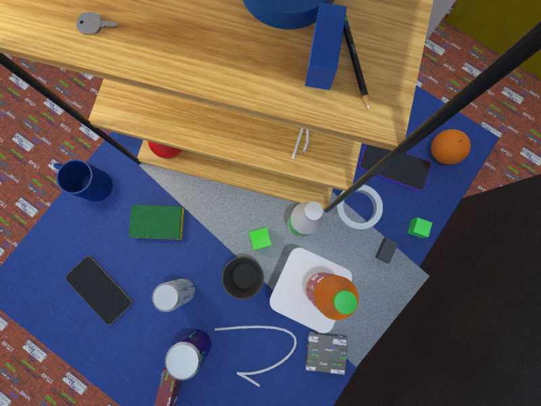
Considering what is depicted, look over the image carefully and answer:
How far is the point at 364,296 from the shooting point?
0.752m

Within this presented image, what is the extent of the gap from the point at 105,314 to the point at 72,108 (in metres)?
0.447

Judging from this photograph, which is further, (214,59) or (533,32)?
(214,59)

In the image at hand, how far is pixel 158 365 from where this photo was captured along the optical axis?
725 mm

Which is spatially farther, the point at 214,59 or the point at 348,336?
the point at 348,336

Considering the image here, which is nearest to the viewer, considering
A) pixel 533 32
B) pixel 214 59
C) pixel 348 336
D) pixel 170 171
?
pixel 533 32

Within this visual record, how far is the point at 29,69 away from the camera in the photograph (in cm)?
168.7

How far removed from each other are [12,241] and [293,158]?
1.592m

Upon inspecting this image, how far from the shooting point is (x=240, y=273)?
0.754 meters

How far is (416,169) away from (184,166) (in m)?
0.545

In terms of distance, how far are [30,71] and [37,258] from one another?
1.386 metres

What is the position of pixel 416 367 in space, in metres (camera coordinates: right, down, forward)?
(0.353, 0.397, 0.812)

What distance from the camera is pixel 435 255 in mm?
1102

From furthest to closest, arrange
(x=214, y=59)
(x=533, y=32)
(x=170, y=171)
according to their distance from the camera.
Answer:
1. (x=170, y=171)
2. (x=214, y=59)
3. (x=533, y=32)

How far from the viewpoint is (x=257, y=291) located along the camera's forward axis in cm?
67.9

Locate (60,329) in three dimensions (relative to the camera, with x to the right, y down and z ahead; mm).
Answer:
(-458, 275, 736)

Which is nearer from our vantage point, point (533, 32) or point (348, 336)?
point (533, 32)

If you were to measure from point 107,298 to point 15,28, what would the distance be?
1.822 feet

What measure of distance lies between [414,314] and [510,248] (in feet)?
1.093

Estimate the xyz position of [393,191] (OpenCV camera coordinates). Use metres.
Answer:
(0.290, -0.028, 0.793)

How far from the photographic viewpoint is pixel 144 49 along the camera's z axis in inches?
14.03

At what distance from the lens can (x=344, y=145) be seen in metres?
0.567

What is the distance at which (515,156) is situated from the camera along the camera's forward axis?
1635 mm
